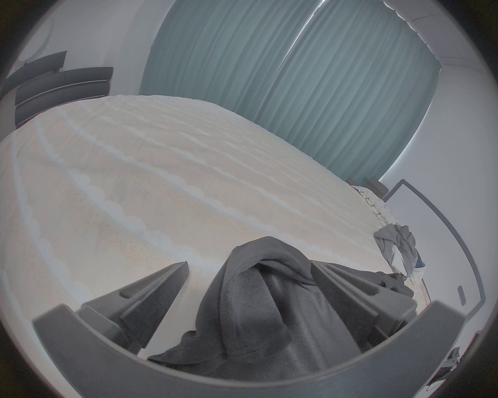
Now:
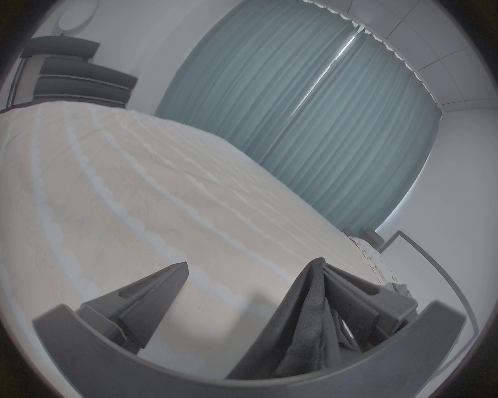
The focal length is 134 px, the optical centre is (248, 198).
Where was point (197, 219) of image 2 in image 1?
[192, 159]
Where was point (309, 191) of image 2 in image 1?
[308, 143]
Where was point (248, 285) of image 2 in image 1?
[238, 202]
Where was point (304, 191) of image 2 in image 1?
[303, 143]
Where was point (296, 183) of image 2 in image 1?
[294, 136]
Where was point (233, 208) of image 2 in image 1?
[224, 152]
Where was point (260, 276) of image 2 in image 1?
[249, 196]
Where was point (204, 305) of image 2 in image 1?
[201, 211]
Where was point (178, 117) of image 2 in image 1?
[163, 91]
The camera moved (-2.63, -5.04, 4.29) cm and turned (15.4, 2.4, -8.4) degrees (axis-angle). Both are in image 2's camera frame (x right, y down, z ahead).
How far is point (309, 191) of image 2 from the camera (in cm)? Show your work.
In image 1: (308, 143)
Lens distortion: too large to triangulate
Depth ~ 135.5 cm
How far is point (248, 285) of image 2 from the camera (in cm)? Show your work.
In image 1: (238, 202)
Lens distortion: too large to triangulate
Depth ~ 14.2 cm
